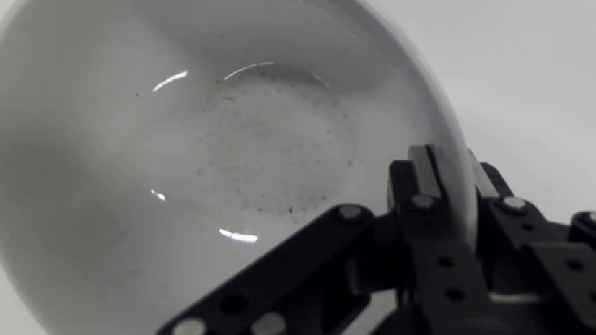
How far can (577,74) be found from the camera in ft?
0.74

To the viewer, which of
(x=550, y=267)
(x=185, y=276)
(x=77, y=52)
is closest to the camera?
(x=550, y=267)

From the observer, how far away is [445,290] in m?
0.09

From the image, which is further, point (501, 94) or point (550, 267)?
point (501, 94)

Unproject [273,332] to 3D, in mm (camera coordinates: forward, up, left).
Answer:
(90, -29, 4)

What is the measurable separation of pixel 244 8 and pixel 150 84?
5.6 centimetres

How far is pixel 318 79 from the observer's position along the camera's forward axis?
21.0cm

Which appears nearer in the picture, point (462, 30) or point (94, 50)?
point (94, 50)

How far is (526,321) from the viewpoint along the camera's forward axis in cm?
9.1

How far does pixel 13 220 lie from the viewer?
0.18 m

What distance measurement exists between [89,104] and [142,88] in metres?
0.02

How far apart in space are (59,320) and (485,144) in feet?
0.65

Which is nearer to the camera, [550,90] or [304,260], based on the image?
[304,260]

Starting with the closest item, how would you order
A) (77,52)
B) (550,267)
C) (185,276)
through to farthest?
(550,267) < (77,52) < (185,276)

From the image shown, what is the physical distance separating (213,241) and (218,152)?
40mm

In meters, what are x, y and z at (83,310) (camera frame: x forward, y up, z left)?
(0.190, -0.052, 0.078)

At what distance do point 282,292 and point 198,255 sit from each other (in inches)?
5.16

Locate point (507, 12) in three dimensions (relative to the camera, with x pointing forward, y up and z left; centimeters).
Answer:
(22.3, 7.3, -9.9)

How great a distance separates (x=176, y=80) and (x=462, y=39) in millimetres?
135

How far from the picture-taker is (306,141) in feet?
0.73

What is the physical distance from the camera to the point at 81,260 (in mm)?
198

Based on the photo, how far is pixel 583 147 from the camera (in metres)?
0.24

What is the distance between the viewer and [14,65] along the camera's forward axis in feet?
0.54
